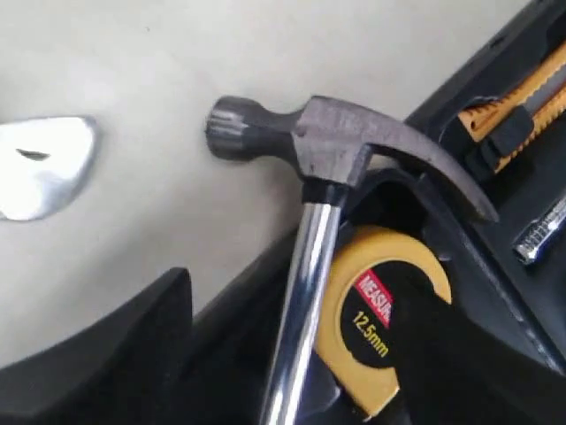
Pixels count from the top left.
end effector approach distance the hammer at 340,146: 25 millimetres
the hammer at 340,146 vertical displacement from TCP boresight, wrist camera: 42 millimetres up
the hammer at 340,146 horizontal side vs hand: Right
